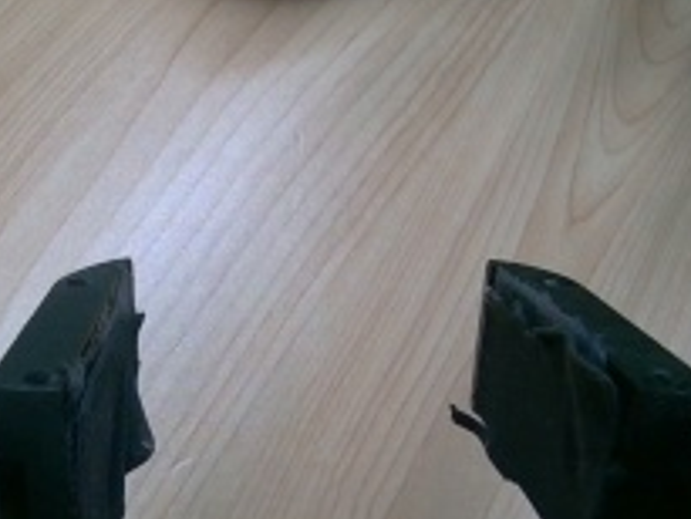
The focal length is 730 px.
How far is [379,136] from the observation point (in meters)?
0.223

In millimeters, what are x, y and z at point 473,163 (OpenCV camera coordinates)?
(37, -28, 228)

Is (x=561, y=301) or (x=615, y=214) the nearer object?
(x=561, y=301)

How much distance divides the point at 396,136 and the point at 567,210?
2.17 inches

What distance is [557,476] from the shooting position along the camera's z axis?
0.286ft

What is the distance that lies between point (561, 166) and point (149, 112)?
124 millimetres

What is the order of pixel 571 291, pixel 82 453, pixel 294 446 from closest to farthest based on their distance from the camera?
1. pixel 82 453
2. pixel 571 291
3. pixel 294 446

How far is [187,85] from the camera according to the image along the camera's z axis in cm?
21.3

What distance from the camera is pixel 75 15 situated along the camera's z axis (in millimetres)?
215

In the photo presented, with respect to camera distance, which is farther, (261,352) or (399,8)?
(399,8)

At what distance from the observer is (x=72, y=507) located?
0.071m

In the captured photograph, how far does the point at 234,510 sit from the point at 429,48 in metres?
0.157

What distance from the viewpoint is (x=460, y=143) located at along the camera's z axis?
0.230 m

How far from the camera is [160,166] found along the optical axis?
0.653 feet

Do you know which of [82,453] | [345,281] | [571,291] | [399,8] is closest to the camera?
[82,453]

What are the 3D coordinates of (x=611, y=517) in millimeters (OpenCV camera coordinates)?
(28, 27, 80)

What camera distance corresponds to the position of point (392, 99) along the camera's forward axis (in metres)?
0.231

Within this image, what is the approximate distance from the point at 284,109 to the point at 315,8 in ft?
0.138

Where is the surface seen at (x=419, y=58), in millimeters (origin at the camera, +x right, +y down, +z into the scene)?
(22, -63, 241)

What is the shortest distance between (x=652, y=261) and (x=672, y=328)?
0.021 meters

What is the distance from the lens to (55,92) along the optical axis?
0.659 feet

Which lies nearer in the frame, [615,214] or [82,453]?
[82,453]

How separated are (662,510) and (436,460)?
107 mm
